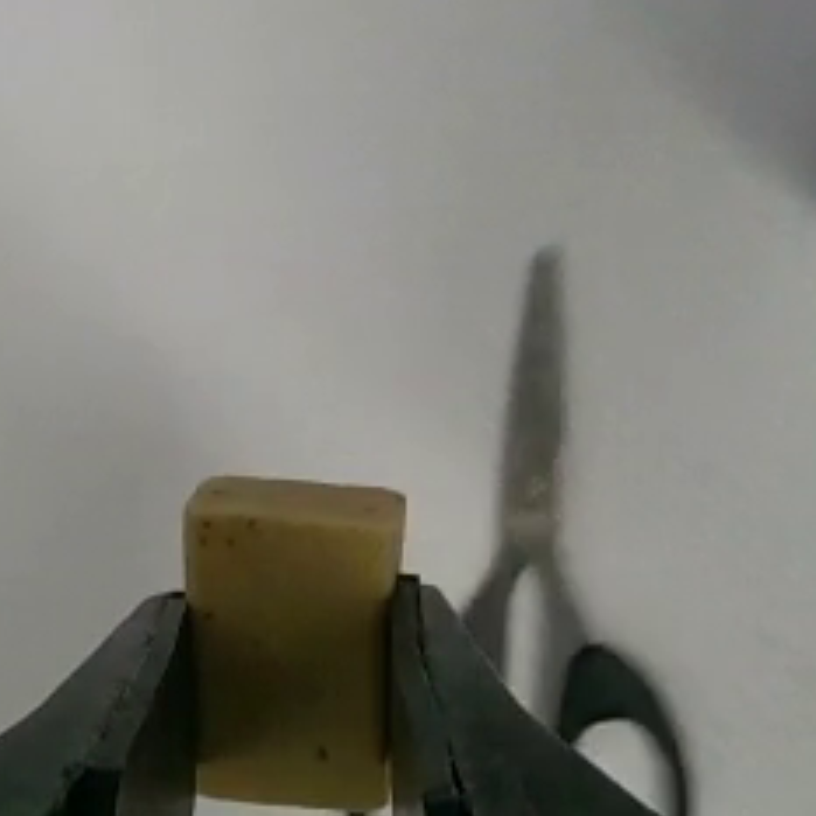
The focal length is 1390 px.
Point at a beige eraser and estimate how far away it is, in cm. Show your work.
Location: (292, 562)
Edge pixels: (278, 805), (297, 479)
Size in the image = sqrt((297 - 278)^2 + (805 - 479)^2) = 327 px
Physical size: about 3.4 cm
Depth = focal length * physical size / size in the image = 1390 * 3.4 / 327 = 14.5 cm
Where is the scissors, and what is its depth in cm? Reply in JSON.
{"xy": [590, 691], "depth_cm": 22.5}
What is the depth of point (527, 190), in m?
0.22
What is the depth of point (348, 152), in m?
0.23
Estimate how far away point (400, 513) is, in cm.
14.4
